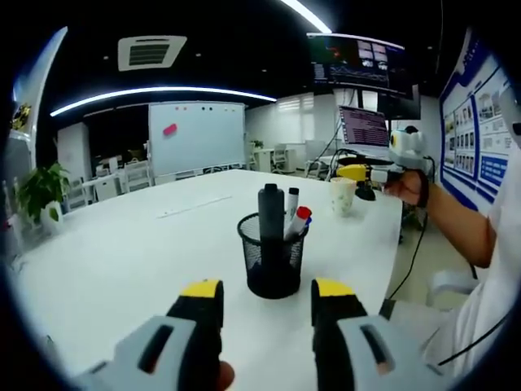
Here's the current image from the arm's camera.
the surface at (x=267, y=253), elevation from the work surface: 8.3 cm.
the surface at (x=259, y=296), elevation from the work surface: 0.0 cm.
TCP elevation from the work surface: 10.8 cm.
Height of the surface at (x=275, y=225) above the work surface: 11.7 cm.
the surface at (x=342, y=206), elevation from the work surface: 3.2 cm.
